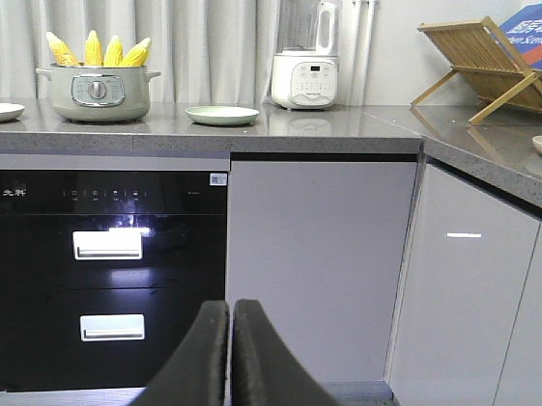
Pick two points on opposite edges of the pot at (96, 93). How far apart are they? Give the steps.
Real span ≈ 12.4 cm
Opposite edges: (96, 120), (98, 66)
Span in the image = √((98 - 96)² + (120 - 66)²) = 54 px
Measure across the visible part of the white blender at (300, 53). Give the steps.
Real span ≈ 19.0 cm
Opposite edges: (277, 53), (336, 55)
Span in the image = √((336 - 277)² + (55 - 53)²) = 59 px
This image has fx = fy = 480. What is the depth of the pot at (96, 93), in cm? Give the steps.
Distance from the camera = focal length · real span / span in the image = 480 · 12.4 / 54 = 110.2 cm
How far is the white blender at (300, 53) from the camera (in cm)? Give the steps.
Distance from the camera = focal length · real span / span in the image = 480 · 19.0 / 59 = 154.6 cm
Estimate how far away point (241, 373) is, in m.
0.096
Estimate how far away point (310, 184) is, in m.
1.160
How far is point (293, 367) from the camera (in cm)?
8.6
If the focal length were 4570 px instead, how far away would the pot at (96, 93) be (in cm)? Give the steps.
Distance from the camera = focal length · real span / span in the image = 4570 · 12.4 / 54 = 1049.4 cm
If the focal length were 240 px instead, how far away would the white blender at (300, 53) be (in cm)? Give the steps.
Distance from the camera = focal length · real span / span in the image = 240 · 19.0 / 59 = 77.3 cm
